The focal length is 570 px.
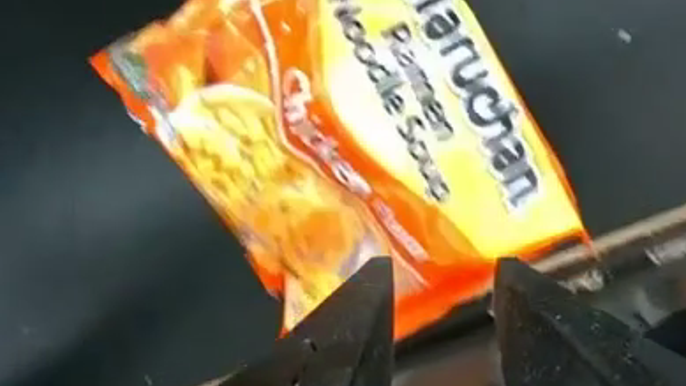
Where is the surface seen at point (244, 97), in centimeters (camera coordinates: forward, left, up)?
(17.8, 3.0, 2.9)

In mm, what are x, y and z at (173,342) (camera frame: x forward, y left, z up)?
(248, 70, -63)

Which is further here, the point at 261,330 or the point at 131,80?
the point at 261,330

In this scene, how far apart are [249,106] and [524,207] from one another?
0.09m

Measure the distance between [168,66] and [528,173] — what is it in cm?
11.9

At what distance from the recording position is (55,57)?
22.2 centimetres

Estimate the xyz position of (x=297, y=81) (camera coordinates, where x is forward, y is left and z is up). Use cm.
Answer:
(17.2, 1.3, 3.3)

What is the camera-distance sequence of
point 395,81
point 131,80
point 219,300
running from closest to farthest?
point 395,81 → point 131,80 → point 219,300

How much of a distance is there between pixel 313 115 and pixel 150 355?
14.1cm

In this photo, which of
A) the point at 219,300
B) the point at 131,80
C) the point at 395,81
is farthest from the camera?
the point at 219,300

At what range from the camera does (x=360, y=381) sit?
0.216 ft

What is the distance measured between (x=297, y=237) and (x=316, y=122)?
0.04 metres

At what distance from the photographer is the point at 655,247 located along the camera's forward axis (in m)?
0.20

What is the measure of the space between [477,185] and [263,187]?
0.07 meters

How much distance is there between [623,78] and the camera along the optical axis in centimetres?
19.3

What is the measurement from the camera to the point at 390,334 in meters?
0.09

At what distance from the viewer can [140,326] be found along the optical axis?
248mm

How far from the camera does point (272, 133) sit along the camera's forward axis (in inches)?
7.01

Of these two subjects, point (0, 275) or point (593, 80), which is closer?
point (593, 80)

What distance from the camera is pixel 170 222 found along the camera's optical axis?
23.3 centimetres

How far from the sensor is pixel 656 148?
197 mm

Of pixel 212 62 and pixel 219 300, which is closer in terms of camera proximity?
pixel 212 62

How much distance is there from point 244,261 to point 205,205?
0.03 meters
